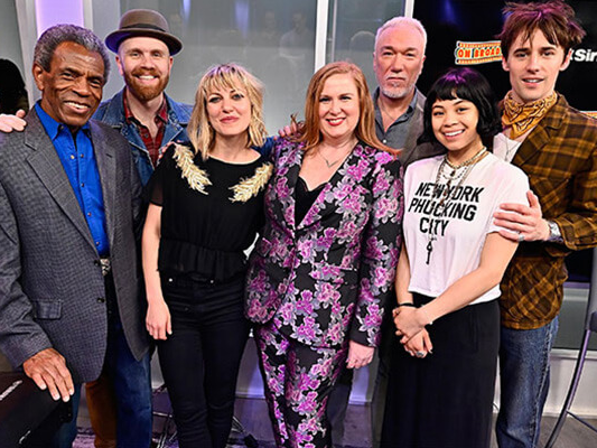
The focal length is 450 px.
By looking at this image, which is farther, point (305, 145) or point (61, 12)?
point (61, 12)

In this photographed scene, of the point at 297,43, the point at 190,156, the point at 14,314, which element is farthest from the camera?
the point at 297,43

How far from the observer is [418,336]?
4.79ft

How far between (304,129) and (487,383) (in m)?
1.06

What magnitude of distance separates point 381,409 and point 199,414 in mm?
782

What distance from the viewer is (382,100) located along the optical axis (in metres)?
2.04

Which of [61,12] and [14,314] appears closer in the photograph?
[14,314]

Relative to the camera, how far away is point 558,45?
1.48m

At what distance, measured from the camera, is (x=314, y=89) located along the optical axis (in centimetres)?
153

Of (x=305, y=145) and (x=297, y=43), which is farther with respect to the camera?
(x=297, y=43)

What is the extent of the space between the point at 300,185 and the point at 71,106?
0.76 metres

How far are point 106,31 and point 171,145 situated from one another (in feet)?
4.72

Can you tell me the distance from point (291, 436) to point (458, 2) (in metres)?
2.61

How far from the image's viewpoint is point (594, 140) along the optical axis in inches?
59.0

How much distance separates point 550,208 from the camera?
5.10 feet

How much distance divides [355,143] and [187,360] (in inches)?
38.4

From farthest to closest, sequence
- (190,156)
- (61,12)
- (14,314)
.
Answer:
(61,12), (190,156), (14,314)

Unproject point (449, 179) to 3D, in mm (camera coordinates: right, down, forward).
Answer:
(486, -142, 1441)

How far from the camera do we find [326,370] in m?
1.54

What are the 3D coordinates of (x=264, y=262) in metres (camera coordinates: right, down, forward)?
(-0.12, 0.14, 1.57)

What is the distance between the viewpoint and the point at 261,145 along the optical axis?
1656 millimetres

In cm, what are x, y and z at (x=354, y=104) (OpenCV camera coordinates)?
(19, -40, 150)

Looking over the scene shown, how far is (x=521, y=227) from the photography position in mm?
1303
